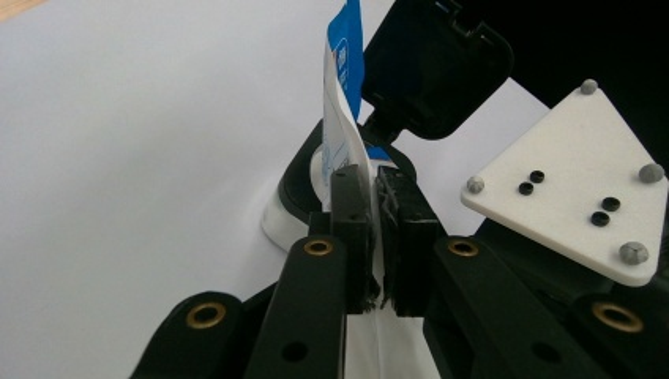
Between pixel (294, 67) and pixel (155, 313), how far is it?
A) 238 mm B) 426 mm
A) 238 mm
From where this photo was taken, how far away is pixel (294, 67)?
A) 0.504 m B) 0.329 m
B) 0.329 m
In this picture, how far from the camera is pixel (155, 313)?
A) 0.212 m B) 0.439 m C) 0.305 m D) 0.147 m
A) 0.212 m
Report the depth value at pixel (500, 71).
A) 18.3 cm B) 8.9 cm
A) 18.3 cm
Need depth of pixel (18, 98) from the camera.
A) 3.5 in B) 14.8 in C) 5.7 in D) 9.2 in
D) 9.2 in
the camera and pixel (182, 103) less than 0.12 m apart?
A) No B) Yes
A) No
